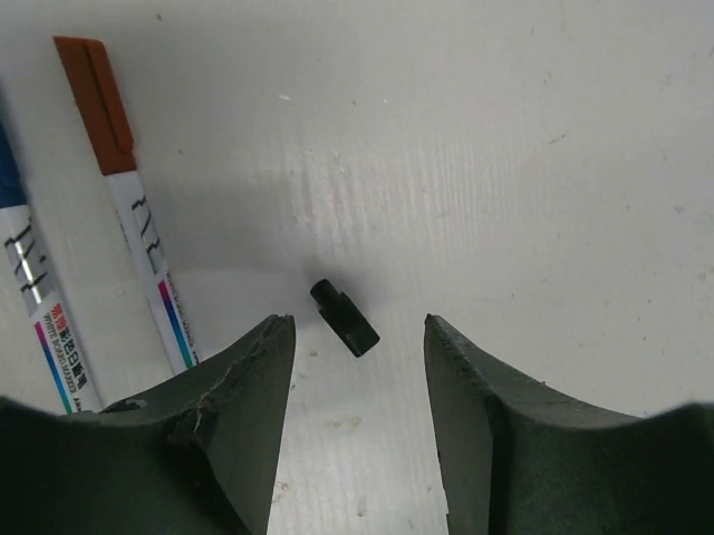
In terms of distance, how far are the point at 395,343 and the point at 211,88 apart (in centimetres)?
12.4

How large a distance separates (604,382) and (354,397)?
146 millimetres

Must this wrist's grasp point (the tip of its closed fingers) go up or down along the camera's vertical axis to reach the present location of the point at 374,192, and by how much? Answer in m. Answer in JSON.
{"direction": "up", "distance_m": 0.050}

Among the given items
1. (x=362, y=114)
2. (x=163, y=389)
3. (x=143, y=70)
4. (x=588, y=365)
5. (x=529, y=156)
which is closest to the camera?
(x=163, y=389)

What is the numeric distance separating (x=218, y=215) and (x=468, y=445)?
11.6 centimetres

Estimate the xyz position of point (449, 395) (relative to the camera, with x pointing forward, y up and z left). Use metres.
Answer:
(0.106, -0.030, -0.022)

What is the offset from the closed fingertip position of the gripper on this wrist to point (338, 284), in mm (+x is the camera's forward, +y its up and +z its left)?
(29, 13, 8)

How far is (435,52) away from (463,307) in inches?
4.24

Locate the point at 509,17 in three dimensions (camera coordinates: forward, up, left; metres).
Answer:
(0.177, 0.104, -0.062)

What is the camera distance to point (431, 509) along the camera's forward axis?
0.22m

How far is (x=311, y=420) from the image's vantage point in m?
0.19

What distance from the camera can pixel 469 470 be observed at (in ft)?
0.28

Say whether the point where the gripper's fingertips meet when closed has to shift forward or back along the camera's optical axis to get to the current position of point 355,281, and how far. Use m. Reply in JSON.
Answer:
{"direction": "forward", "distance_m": 0.031}

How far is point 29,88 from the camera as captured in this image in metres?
0.13

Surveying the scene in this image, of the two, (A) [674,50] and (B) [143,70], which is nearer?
(B) [143,70]

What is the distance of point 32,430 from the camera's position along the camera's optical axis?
0.04m

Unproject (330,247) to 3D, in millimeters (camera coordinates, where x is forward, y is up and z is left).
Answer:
(174, 10, 11)

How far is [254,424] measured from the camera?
3.87 inches

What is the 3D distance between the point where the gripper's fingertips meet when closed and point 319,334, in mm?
36

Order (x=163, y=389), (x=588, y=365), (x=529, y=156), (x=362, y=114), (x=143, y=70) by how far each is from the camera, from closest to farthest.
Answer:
(x=163, y=389), (x=143, y=70), (x=362, y=114), (x=529, y=156), (x=588, y=365)

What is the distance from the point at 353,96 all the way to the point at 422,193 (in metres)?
0.05

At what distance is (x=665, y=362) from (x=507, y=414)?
9.56 inches

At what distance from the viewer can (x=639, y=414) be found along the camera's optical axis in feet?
0.84

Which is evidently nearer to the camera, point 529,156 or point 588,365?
point 529,156

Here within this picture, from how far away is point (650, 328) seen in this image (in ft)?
0.79

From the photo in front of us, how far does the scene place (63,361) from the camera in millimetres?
145
